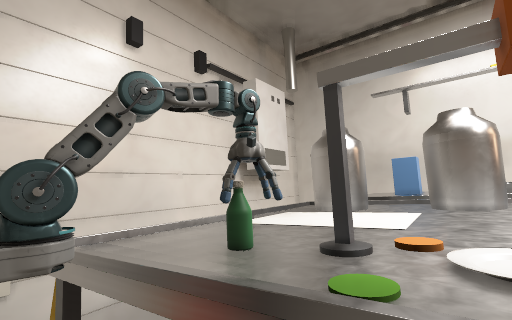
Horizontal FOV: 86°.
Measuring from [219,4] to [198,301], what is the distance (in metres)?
3.242

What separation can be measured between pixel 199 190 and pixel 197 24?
1.696 meters

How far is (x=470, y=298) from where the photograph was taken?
1.183 feet

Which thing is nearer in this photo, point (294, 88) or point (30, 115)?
point (30, 115)

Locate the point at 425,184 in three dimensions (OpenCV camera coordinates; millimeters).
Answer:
(2006, 290, 3281)

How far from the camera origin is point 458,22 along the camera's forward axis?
3180mm

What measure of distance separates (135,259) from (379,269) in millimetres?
462

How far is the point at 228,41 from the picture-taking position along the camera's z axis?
127.49 inches

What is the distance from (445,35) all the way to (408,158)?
1909 millimetres

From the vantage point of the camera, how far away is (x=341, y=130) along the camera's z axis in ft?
2.175

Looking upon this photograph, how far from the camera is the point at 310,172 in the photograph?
4.146 m

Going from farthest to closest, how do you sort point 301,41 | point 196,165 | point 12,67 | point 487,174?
point 301,41 → point 196,165 → point 12,67 → point 487,174

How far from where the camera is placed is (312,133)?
4163 mm

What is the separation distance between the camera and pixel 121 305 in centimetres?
194.2

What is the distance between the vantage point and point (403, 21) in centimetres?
339.0

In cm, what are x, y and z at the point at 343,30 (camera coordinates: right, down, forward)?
(115.7, -171.2, 366.5)

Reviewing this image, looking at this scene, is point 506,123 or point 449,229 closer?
point 449,229

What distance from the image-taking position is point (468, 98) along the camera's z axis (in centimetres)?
308.8

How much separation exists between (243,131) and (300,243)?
13.64 inches

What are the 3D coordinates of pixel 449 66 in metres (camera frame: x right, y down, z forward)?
(2.238, -1.081, 3.207)

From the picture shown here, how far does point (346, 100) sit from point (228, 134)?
6.099ft

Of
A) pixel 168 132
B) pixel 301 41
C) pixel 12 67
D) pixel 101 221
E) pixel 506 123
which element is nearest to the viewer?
pixel 12 67

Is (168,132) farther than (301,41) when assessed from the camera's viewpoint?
No
